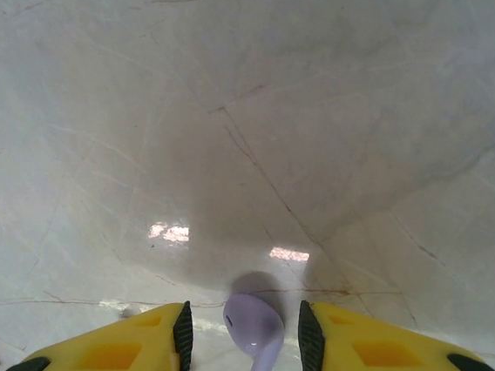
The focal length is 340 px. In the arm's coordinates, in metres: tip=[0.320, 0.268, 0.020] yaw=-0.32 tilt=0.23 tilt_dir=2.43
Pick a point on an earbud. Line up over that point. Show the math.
Earbud: at (255, 327)
Where the gripper would land: (246, 314)
Offset right in the image ≈ 0.002 m
Offset up in the image ≈ -0.003 m
Image right, in the arm's axes = (cos(yaw), sin(yaw)) = (cos(-0.32), sin(-0.32)) = (0.949, -0.315)
Image up, in the arm's axes = (-sin(yaw), cos(yaw)) = (0.315, 0.949)
Move = offset right × image right + offset up × image up = 0.002 × (0.949, -0.315) + (-0.003) × (0.315, 0.949) = (0.001, -0.003) m
New position = tip + move = (0.320, 0.268) + (0.001, -0.003) = (0.321, 0.265) m
Distance to move = √(0.001² + (-0.003)²) = 0.003 m
Already lined up (within 0.02 m)? 0.003 < 0.02, so yes
